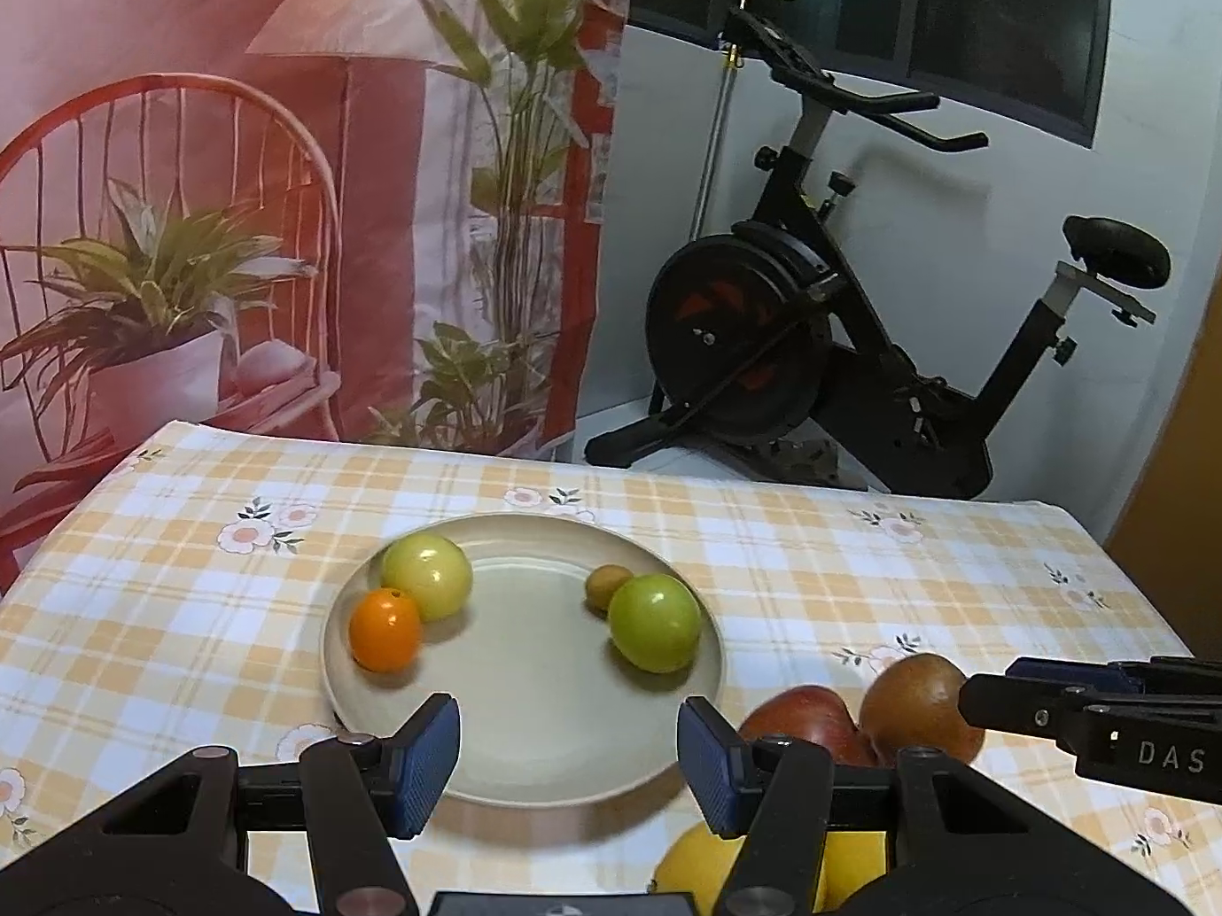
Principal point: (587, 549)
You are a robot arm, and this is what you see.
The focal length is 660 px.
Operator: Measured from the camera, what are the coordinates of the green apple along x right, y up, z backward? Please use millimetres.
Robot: [44, -33, -317]
